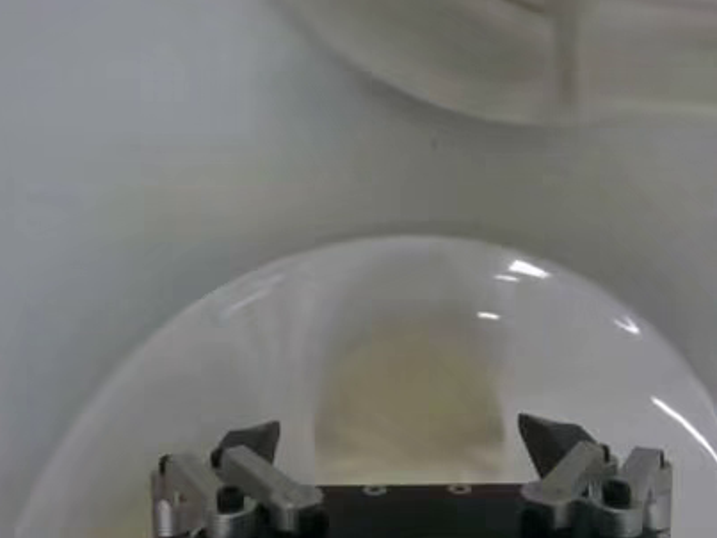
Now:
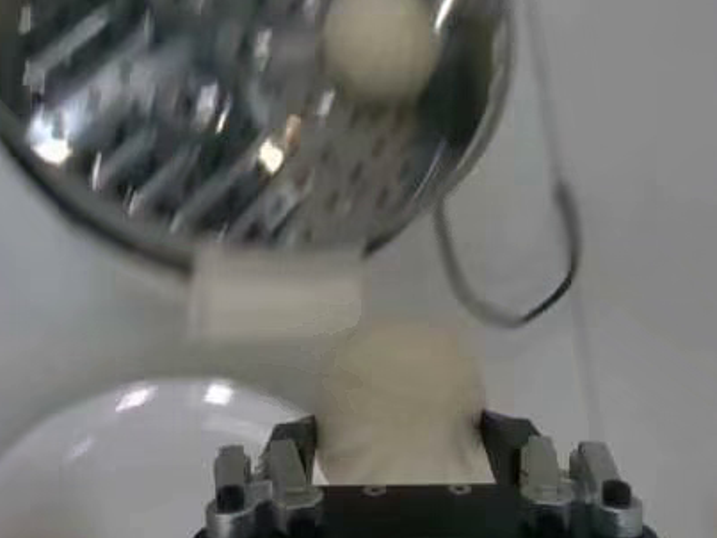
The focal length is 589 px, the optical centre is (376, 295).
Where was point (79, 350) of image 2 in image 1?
[261, 183]
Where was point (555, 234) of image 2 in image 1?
out of view
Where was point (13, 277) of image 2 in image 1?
[156, 48]
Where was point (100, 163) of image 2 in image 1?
out of view
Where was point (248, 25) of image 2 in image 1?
out of view
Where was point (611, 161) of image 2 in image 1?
out of view
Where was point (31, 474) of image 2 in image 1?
[186, 390]
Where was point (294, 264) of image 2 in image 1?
out of view
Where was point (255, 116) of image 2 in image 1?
out of view
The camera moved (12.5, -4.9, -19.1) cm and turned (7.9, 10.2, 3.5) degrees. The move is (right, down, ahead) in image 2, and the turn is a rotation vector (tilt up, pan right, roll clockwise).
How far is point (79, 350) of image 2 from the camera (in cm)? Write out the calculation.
Same point in image 1: (261, 183)
Lens distortion: small
Without the rotation = (261, 183) rotated by (-7.9, -10.2, -3.5) degrees = (145, 273)
Disparity in y = 273 − 350 = -77 px
Pixels from centre = 273 − 295 = -22 px
Depth = (focal length × move down − pixels from centre × move ahead) / disparity = (589 × (-4.9) − (-22) × (-19.1)) / (-77) = (-2886.1 − 420.2) / (-77) = -3306.3 / (-77) = 42.9 cm
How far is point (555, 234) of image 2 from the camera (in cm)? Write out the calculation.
Same point in image 1: out of view, so can't triangulate
Depth by eye ≈ 58.9 cm
